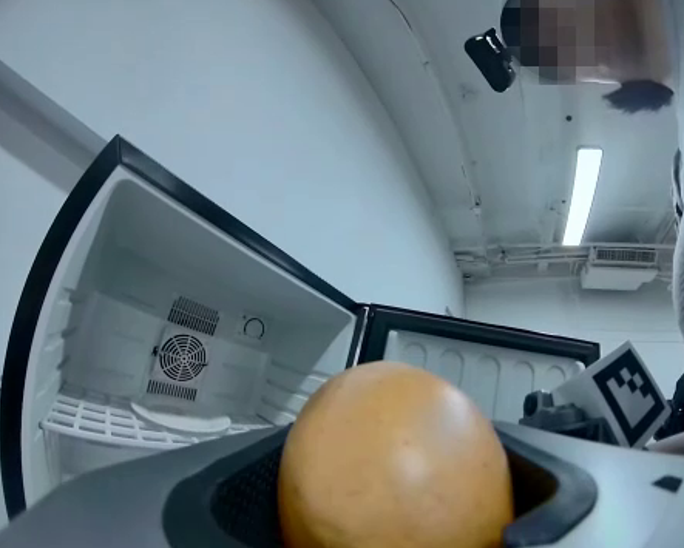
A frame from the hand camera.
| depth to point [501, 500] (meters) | 0.05 |
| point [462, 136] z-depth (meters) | 1.85 |
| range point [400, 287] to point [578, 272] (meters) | 3.01 |
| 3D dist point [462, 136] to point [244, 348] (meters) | 2.37 |
